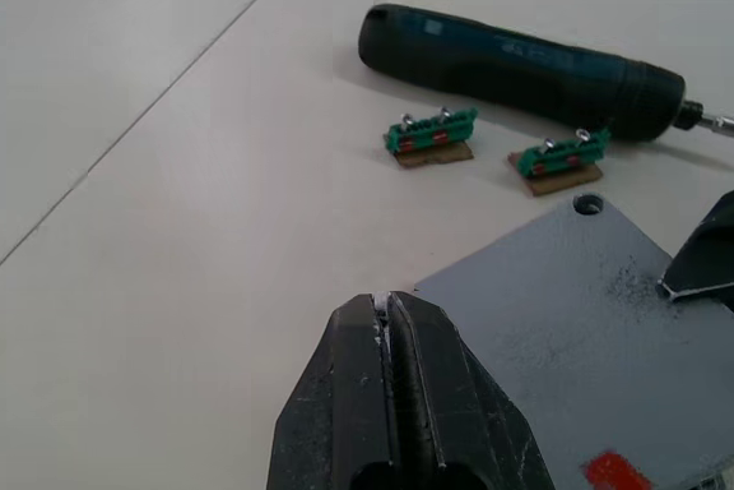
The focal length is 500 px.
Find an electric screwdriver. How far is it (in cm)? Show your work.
Pixel: (582, 88)
Opposite edges: (542, 115), (559, 45)
Span in pixels = √((559 − 542)² + (115 − 45)²) = 72 px
Real span ≈ 3.5 cm
Distance from the camera = focal length × real span ÷ span in pixels = 500 × 3.5 ÷ 72 = 24.3 cm
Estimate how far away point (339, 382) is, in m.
0.07
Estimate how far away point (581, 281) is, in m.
0.12
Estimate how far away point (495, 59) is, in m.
0.26
